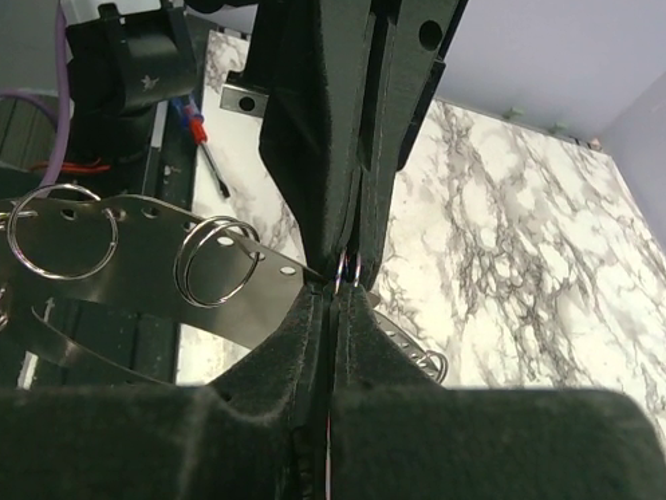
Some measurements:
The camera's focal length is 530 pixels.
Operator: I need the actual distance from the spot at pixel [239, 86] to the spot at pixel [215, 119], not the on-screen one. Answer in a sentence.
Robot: distance from the spot at pixel [239, 86] to the spot at pixel [215, 119] is roughly 0.383 m
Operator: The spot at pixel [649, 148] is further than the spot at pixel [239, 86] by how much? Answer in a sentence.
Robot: Relative to the spot at pixel [239, 86], the spot at pixel [649, 148] is further back by 0.647 m.
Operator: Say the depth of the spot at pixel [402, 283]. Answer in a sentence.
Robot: The spot at pixel [402, 283] lies at roughly 0.541 m from the camera.
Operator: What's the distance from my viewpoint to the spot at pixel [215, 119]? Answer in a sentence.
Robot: The camera sees the spot at pixel [215, 119] at a depth of 0.564 m.
